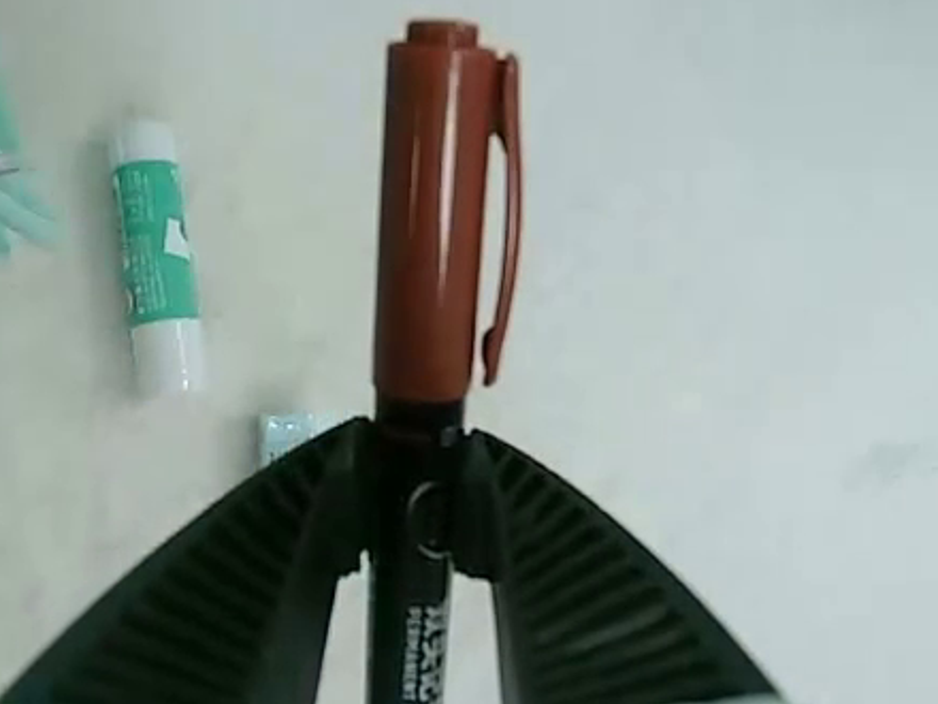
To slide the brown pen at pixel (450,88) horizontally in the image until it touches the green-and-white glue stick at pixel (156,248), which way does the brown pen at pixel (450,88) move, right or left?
left
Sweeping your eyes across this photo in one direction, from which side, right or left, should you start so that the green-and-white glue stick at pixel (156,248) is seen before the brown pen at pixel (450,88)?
left
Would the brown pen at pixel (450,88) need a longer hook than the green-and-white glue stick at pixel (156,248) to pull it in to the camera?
no
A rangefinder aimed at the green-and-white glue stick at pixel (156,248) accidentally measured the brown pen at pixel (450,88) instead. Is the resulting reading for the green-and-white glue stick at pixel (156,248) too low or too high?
too low
